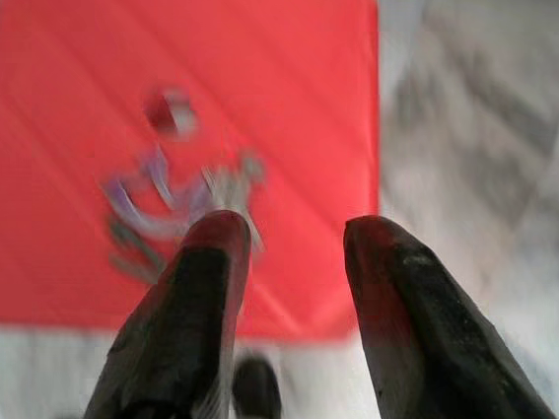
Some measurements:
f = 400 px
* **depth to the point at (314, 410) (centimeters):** 62.8
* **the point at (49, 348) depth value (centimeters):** 64.0
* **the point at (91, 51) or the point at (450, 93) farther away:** point at (450, 93)
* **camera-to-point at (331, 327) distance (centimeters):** 23.6
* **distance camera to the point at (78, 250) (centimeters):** 23.7
